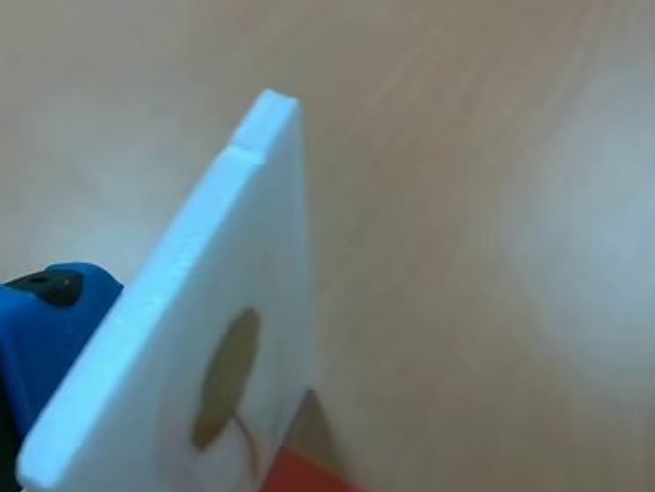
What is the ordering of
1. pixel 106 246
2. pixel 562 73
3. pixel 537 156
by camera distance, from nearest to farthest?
pixel 106 246, pixel 537 156, pixel 562 73

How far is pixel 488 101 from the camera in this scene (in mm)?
213

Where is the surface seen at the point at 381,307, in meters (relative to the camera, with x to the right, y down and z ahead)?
(0.013, 0.015, 0.170)

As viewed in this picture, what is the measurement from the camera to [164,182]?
189mm

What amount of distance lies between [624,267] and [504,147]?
49 mm

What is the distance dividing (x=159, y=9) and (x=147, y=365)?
182 mm

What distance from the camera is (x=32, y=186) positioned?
0.611ft

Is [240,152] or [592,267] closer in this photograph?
[240,152]

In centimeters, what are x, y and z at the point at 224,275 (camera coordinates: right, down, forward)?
(-1.3, 0.4, 9.0)

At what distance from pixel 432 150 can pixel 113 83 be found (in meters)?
0.097

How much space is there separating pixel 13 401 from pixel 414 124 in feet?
0.474

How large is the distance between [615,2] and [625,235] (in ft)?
0.343

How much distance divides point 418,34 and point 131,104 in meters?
0.095

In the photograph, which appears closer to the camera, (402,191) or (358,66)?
(402,191)

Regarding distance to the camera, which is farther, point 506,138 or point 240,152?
point 506,138

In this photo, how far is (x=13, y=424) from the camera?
3.63 inches

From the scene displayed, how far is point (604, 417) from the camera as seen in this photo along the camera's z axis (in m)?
0.156

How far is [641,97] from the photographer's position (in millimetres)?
217

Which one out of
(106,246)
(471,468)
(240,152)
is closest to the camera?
(240,152)

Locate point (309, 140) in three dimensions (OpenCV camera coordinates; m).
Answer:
(-0.005, -0.030, 0.200)

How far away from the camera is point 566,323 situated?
0.169m

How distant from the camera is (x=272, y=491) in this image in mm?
144

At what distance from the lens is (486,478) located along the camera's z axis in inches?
5.78
